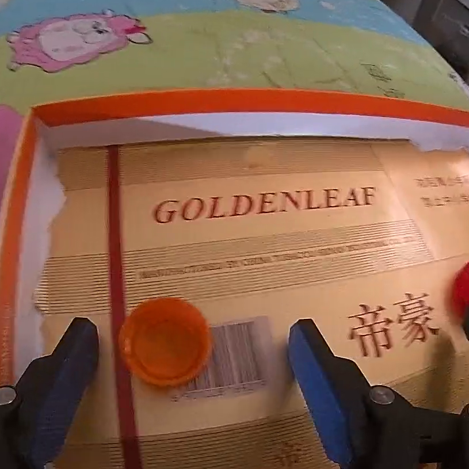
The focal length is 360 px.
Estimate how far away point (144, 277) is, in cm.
13.5
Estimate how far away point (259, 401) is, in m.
0.112
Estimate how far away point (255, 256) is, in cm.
14.4
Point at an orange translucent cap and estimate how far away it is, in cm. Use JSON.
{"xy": [166, 342], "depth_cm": 11.3}
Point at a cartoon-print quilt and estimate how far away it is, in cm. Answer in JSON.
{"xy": [181, 20], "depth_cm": 26.4}
